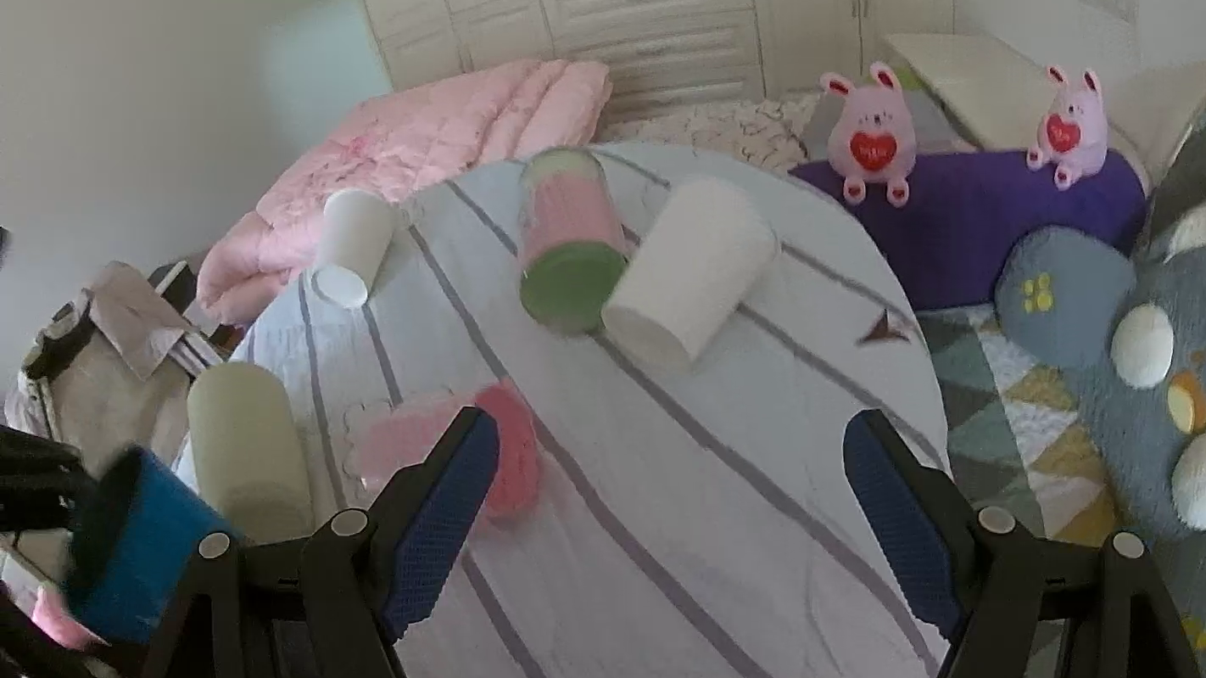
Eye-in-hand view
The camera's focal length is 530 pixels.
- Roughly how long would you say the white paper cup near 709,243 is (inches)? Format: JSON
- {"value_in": 4.1}
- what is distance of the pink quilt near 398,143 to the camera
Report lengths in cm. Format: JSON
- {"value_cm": 114.4}
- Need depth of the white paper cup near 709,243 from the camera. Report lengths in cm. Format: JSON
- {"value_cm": 26.0}
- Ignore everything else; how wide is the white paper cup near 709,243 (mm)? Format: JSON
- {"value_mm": 58}
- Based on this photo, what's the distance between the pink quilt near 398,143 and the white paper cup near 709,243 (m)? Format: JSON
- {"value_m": 1.167}
